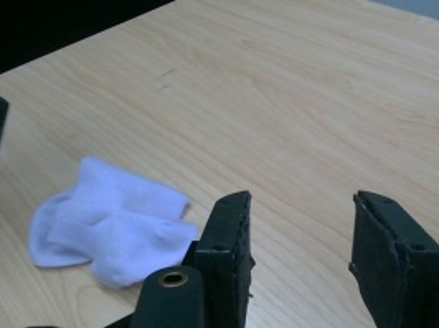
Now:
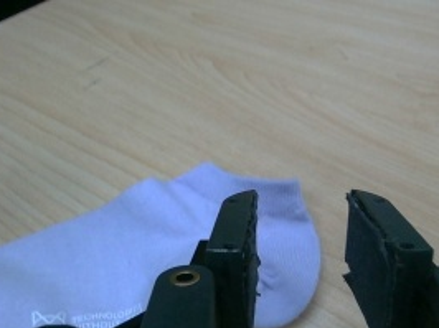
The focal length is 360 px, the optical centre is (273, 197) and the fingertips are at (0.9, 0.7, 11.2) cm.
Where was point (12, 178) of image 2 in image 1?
[108, 146]
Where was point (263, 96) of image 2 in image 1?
[285, 109]
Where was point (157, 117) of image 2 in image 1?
[208, 116]
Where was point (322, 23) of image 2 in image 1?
[339, 58]
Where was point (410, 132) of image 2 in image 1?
[384, 146]
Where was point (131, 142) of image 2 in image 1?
[189, 131]
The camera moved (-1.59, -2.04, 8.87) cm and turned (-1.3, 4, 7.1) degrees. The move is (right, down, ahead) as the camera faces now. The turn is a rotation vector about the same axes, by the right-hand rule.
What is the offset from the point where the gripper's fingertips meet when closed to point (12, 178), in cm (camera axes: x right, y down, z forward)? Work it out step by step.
Same point in image 1: (108, 146)
Lens distortion: small
With the camera's turn undone = (108, 146) rotated by (1.3, -4, -7.1) degrees = (70, 159)
Parallax in x = 70 - 12 = 58 px
Pixels from centre = 70 - 273 = -203 px
Depth = (focal length × move right - pixels from centre × move ahead) / parallax = (360 × (-1.59) - (-203) × 8.87) / 58 = (-572.4 - (-1800.61)) / 58 = 1228.21 / 58 = 21.2 cm
Right of the camera = (x - centre x) × depth / focal length = (12 - 273) × 21.2 / 360 = -15.4 cm
Down from the camera = (y - centre y) × depth / focal length = (178 - 197) × 21.2 / 360 = -1.1 cm
Offset = (right, down, depth) - fingertips = (-15.4, -1.1, 21.2) - (0.9, 0.7, 11.2) = (-16.3, -1.8, 10.0) cm
Between the fingers? no
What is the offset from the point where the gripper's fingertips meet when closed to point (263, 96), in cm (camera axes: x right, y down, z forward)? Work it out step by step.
Same point in image 1: (285, 109)
Lens distortion: small
With the camera's turn undone = (285, 109) rotated by (1.3, -4, -7.1) degrees = (248, 101)
Parallax in x = 248 - 263 = -15 px
Pixels from centre = 248 - 273 = -25 px
Depth = (focal length × move right - pixels from centre × move ahead) / parallax = (360 × (-1.59) - (-25) × 8.87) / (-15) = (-572.4 - (-221.75)) / (-15) = -350.65 / (-15) = 23.4 cm
Right of the camera = (x - centre x) × depth / focal length = (263 - 273) × 23.4 / 360 = -0.7 cm
Down from the camera = (y - centre y) × depth / focal length = (96 - 197) × 23.4 / 360 = -6.6 cm
Offset = (right, down, depth) - fingertips = (-0.7, -6.6, 23.4) - (0.9, 0.7, 11.2) = (-1.6, -7.3, 12.2) cm
Between the fingers? no
